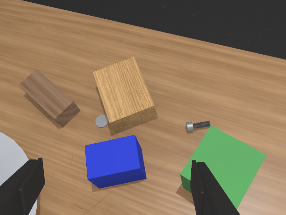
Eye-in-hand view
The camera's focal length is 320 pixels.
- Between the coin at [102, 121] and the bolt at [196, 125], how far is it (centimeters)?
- 12.6 centimeters
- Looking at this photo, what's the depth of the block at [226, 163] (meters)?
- 0.314 meters
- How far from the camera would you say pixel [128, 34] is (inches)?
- 19.2 inches
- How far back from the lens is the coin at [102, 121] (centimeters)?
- 42.5 centimeters
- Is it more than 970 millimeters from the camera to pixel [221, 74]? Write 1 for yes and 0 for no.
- 0
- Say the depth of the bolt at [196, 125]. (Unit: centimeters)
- 39.3 centimeters
